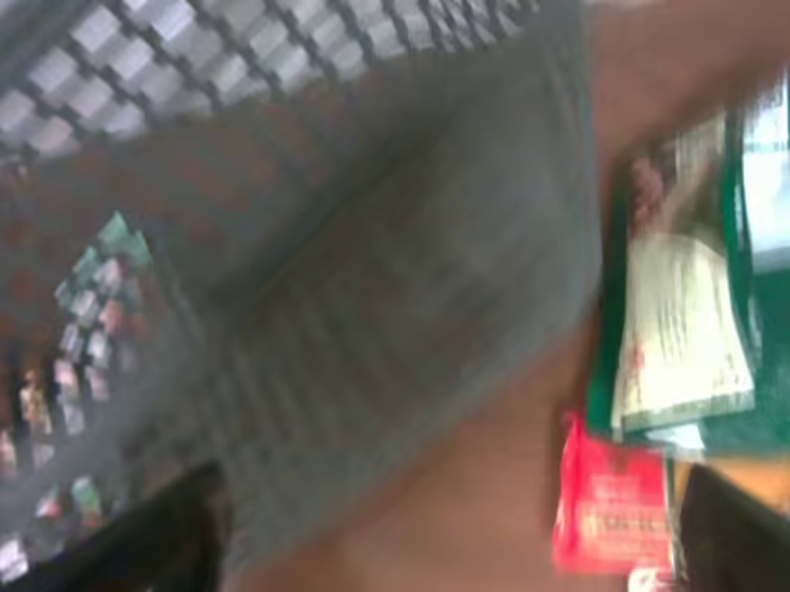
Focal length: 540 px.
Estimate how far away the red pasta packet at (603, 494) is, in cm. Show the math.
Actual size ≈ 6.1 cm
Opposite edges: (560, 494), (667, 494)
Size in the image = 667 - 560 = 107 px
Distance from the camera = focal length × actual size / size in the image = 540 × 6.1 / 107 = 30.8 cm
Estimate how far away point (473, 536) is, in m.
0.359
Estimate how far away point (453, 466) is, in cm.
38.1
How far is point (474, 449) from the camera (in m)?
0.380
